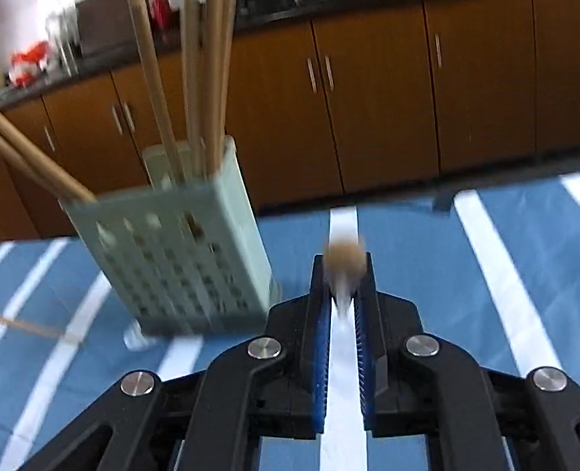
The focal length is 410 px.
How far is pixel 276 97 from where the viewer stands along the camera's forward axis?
1386 millimetres

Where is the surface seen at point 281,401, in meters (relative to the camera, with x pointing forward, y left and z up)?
(0.072, 0.002, -0.031)

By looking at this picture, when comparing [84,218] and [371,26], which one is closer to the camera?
[84,218]

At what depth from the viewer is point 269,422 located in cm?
6.9

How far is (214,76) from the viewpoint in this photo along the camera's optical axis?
0.191 metres

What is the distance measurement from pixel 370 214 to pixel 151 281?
9.29 inches

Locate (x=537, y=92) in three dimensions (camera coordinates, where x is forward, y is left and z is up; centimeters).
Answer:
(128.5, -93.3, 51.7)

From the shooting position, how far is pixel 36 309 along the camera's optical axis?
0.413 metres

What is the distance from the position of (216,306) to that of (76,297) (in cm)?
21.1

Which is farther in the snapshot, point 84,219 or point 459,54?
point 459,54

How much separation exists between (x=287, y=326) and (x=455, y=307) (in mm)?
247

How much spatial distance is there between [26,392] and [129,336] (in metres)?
0.127

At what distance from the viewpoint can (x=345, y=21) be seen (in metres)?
1.213

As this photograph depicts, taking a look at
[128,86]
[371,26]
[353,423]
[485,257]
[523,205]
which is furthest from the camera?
[128,86]

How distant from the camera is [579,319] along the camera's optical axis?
0.811ft

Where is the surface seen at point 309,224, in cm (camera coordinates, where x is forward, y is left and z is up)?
(44.1, -2.1, 1.2)

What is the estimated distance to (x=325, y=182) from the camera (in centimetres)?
158.4

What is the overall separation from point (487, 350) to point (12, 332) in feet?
1.551

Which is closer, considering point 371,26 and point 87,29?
point 371,26

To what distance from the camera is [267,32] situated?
1.254 m

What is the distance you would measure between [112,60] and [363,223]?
1.369m

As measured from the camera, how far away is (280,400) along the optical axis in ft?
0.237

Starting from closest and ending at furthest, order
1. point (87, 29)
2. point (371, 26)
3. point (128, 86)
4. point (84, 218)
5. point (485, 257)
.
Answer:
point (84, 218)
point (485, 257)
point (371, 26)
point (128, 86)
point (87, 29)
